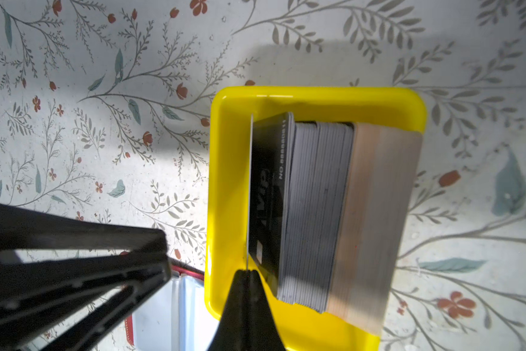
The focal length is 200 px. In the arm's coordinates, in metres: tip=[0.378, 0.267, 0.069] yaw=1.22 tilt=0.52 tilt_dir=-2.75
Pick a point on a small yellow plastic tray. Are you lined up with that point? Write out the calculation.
Small yellow plastic tray: at (309, 330)
Spot straight below the gripper: (260, 265)
Offset right in the image ~ 0.025 m
Offset up in the image ~ -0.042 m
Image right, in the arm's axes = (cos(yaw), sin(yaw)) = (cos(1.22), sin(1.22)) = (0.344, 0.939)
Image up, in the arm's axes = (-sin(yaw), cos(yaw)) = (-0.939, 0.344)
Move = offset right * image right + offset up * image up = 0.025 * (0.344, 0.939) + (-0.042) * (-0.939, 0.344) = (0.048, 0.009) m
New position = tip + move = (0.378, 0.267) + (0.048, 0.009) = (0.426, 0.276) m
Distance to move = sqrt(0.048**2 + 0.009**2) = 0.049 m
Lined up (within 0.02 m)? 0.049 >= 0.02, so no
